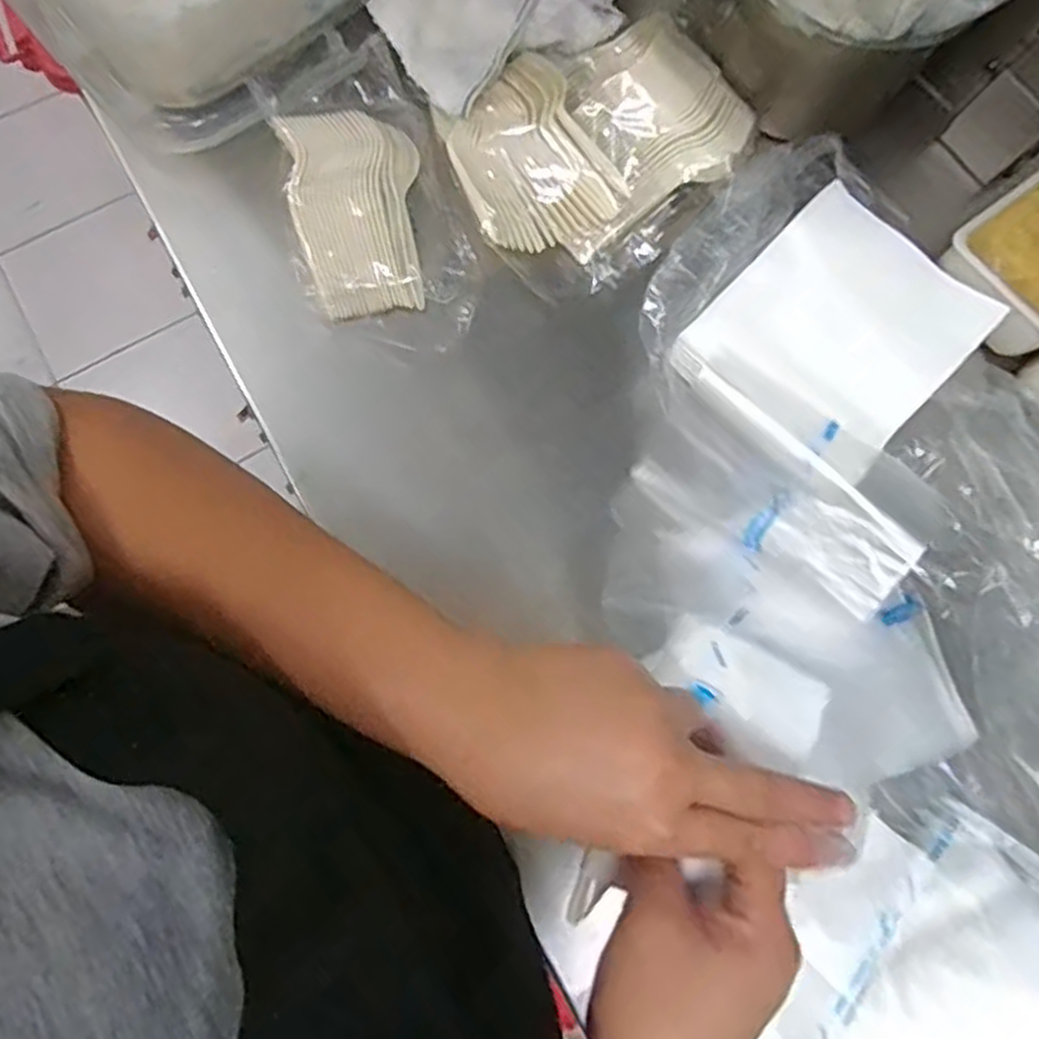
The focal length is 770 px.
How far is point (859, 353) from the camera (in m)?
0.45
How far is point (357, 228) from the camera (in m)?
0.51
